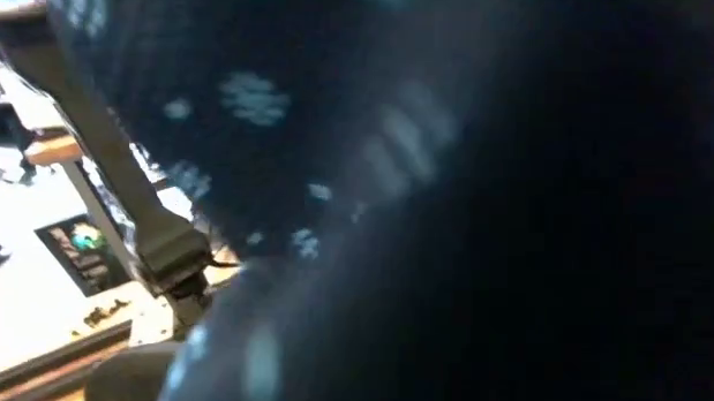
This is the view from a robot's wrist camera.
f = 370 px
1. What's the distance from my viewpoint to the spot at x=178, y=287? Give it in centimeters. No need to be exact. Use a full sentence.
The distance from the camera to the spot at x=178, y=287 is 49 centimeters.
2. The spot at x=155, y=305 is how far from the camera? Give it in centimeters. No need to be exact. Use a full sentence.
The spot at x=155, y=305 appears at a camera distance of 53 centimeters.
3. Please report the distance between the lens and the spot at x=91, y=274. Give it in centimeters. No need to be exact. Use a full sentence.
From the lens, the spot at x=91, y=274 is about 180 centimeters away.
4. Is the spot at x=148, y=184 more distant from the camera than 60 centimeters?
Nope.
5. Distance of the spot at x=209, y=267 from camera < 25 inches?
Yep.
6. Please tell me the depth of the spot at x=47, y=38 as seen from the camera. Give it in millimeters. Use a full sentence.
The estimated depth of the spot at x=47, y=38 from the camera is 372 millimeters.
